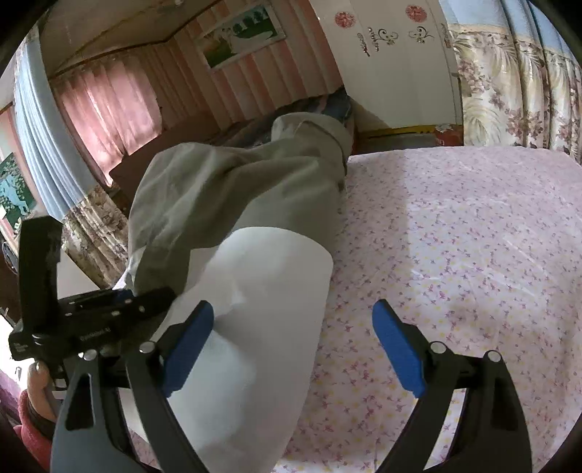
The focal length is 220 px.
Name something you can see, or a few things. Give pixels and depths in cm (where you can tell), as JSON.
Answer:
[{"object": "sheet", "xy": [473, 237], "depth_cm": 17.2}, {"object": "white panel", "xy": [261, 327]}, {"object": "white wardrobe", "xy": [393, 61], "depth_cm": 153.1}]

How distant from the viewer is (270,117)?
2.292m

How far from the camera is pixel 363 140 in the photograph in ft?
7.231

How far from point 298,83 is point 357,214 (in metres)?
3.034

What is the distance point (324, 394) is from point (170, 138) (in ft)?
10.525

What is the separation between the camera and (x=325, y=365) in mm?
149

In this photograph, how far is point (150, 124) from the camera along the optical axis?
2.208m

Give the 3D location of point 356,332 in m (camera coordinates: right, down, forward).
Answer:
(0.051, 0.073, 0.161)

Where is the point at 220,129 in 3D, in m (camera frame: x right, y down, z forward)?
(-1.185, -1.801, 3.243)

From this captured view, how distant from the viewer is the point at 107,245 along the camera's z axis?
106.8 centimetres

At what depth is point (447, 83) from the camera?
144.4 cm

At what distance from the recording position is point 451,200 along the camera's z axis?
218 millimetres

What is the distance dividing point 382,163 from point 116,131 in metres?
2.811

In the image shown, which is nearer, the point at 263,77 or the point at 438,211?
the point at 438,211

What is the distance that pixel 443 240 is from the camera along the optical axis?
186mm

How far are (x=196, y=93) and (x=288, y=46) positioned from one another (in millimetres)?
1650

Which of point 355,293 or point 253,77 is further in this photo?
point 253,77

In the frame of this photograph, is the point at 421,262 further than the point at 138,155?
No
